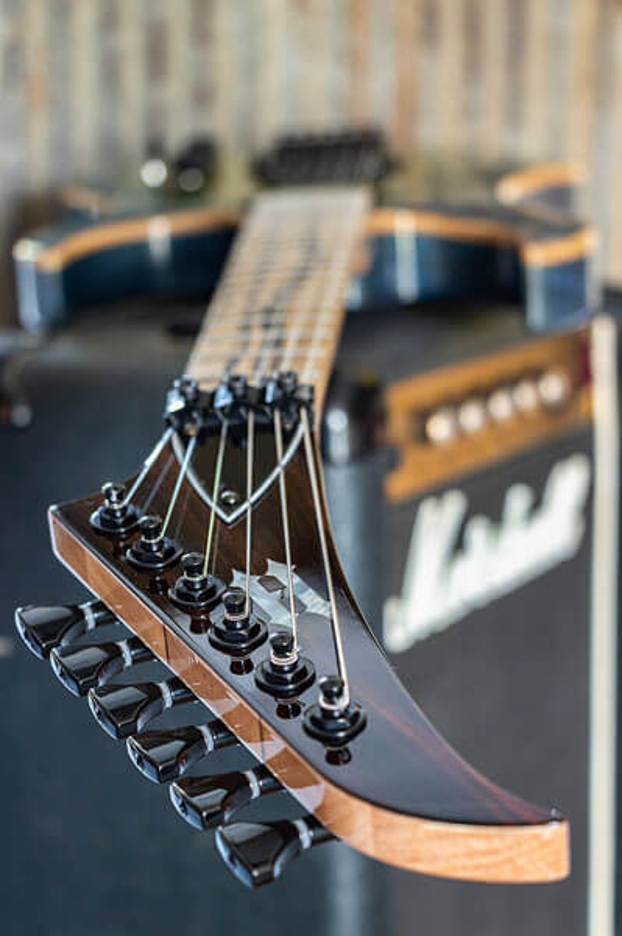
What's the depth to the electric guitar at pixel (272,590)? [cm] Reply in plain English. The electric guitar at pixel (272,590) is at a depth of 60.5 centimetres.
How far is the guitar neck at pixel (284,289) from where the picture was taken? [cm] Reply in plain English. From where the picture was taken, the guitar neck at pixel (284,289) is about 84.2 centimetres away.
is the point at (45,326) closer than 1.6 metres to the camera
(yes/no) Yes.
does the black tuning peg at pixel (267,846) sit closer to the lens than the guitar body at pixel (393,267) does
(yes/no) Yes.
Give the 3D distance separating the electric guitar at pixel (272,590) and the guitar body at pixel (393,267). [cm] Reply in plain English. A string stretched from the electric guitar at pixel (272,590) to the guitar body at pixel (393,267) would measure 40.8 centimetres.
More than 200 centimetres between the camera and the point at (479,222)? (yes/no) No.
